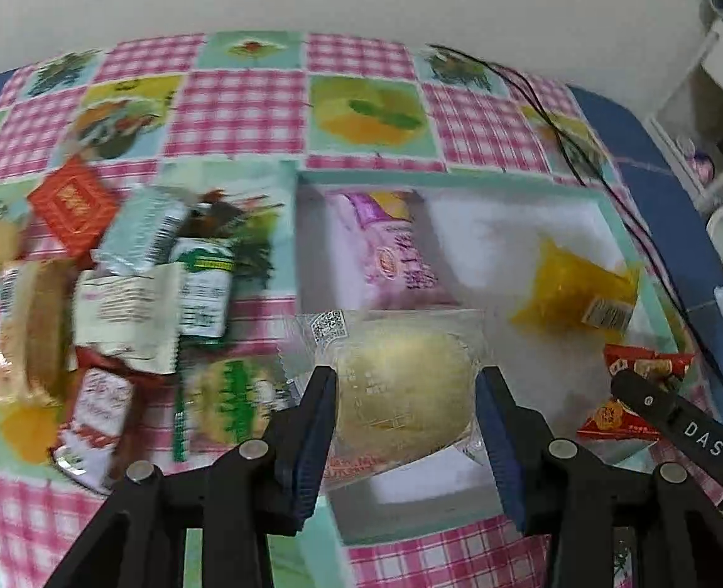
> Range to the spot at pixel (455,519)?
Measured from the camera, the spot at pixel (455,519) is 0.188 meters away.
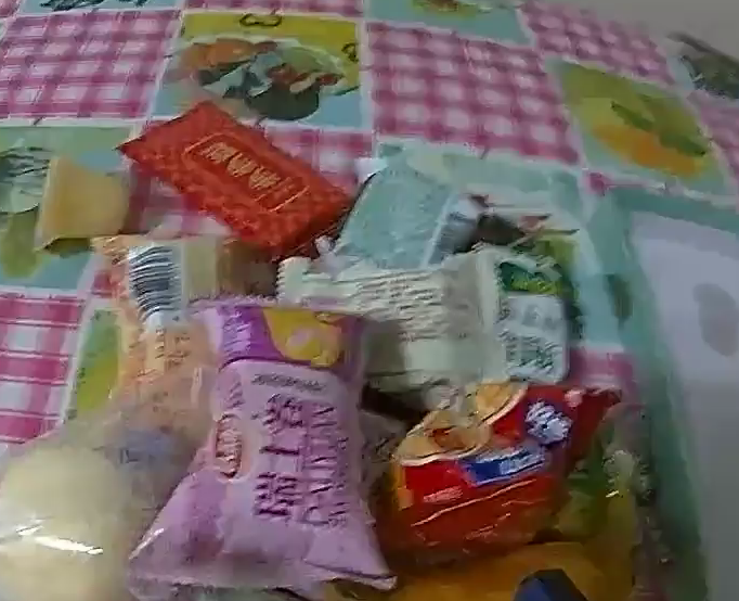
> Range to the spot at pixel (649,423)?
Measured from the camera, the spot at pixel (649,423) is 0.261 meters away.
